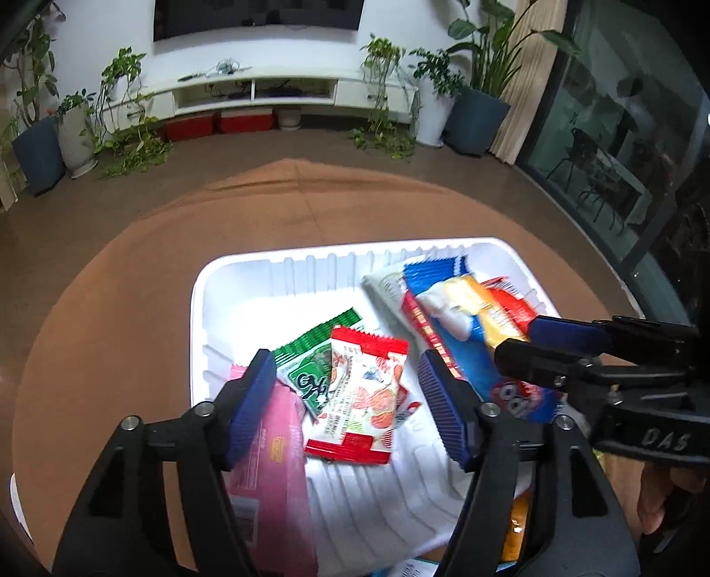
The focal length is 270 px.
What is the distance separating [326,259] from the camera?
0.202 metres

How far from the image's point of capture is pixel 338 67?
1499 mm

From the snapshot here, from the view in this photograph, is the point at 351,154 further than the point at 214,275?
Yes

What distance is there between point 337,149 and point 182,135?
112.9cm

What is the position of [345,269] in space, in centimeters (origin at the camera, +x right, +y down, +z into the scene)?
(0.0, -1.4, 21.5)

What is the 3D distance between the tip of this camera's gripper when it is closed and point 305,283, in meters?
0.097

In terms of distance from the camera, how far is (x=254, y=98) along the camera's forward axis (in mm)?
1427

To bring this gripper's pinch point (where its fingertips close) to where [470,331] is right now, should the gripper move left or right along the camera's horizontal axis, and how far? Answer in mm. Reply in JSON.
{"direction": "right", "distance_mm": 81}

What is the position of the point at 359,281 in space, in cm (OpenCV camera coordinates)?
(1.2, -0.6, 22.7)

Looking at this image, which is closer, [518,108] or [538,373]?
[538,373]

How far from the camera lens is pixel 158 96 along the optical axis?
3.660ft

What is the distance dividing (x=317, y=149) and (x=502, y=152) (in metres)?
1.856

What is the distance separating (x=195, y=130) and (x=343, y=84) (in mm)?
1069

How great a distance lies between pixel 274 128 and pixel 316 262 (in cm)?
195.8

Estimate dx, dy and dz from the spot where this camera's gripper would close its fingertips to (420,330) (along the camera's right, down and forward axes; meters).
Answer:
(0.052, -0.006, 0.052)

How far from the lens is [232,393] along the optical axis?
0.084 m

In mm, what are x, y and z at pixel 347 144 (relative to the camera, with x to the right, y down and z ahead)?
(11, -964, 1672)

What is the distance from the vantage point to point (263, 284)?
204 millimetres

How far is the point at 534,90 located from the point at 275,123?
2399 millimetres

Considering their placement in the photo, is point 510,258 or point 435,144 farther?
point 435,144

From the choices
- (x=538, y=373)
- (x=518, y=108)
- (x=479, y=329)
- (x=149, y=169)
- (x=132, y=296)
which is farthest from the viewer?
(x=518, y=108)

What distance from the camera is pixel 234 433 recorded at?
0.232 feet

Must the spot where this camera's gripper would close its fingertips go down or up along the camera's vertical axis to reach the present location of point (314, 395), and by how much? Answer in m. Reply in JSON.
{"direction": "down", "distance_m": 0.031}

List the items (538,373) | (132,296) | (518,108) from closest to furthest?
(538,373) < (132,296) < (518,108)

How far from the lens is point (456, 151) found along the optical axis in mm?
2028

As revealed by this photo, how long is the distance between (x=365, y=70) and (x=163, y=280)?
1.874 m

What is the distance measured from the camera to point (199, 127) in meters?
1.481
